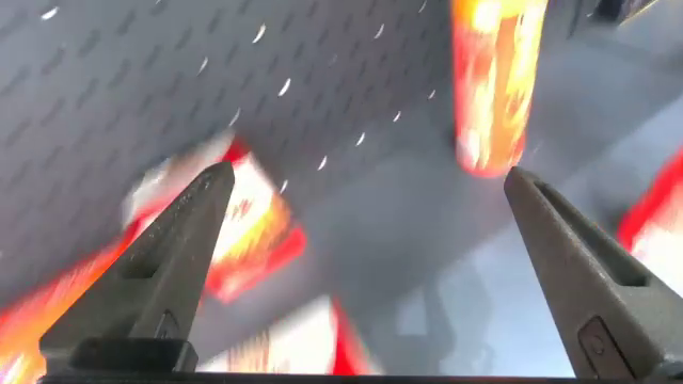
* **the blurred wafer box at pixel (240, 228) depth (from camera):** 309 mm
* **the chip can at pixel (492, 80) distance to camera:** 286 mm
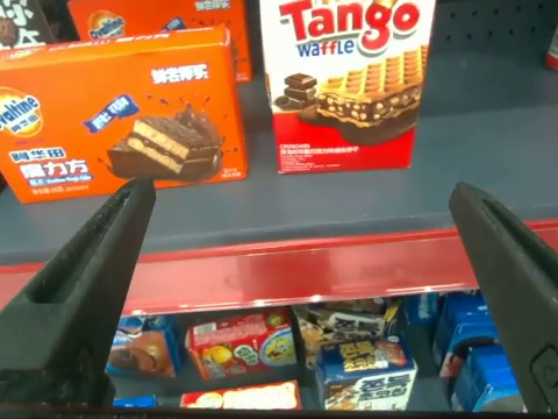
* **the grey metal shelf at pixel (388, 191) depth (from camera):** 269 mm
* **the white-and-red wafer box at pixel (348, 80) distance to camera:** 246 mm
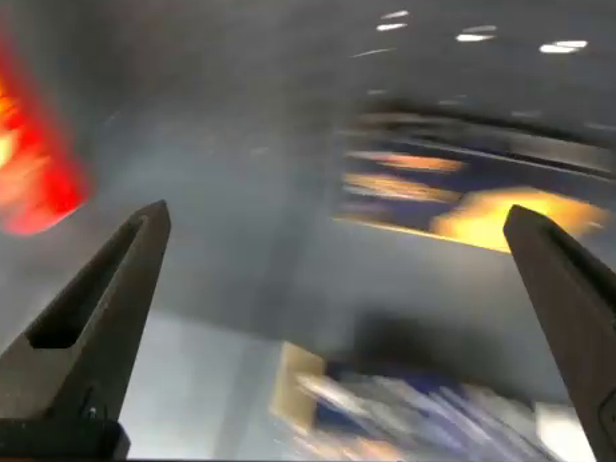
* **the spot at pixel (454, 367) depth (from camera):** 340 mm
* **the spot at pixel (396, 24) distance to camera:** 300 mm
